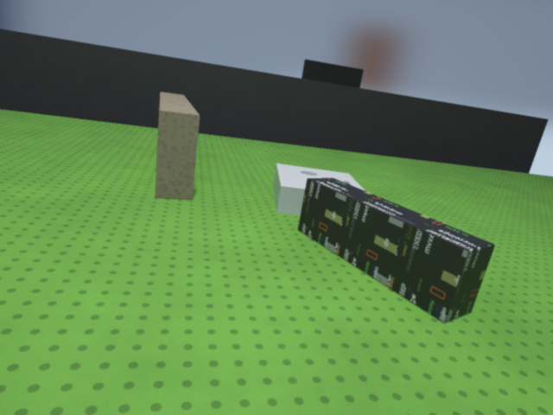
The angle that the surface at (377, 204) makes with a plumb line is 88 deg.
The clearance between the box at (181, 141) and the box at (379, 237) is 106 millimetres.
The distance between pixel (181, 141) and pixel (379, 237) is 192 millimetres.
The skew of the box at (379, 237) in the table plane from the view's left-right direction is 56 deg.
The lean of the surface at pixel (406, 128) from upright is 0 deg.
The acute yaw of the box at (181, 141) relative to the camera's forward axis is 19 deg.
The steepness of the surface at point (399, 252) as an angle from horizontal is 90 deg.
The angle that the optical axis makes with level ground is 18 deg.
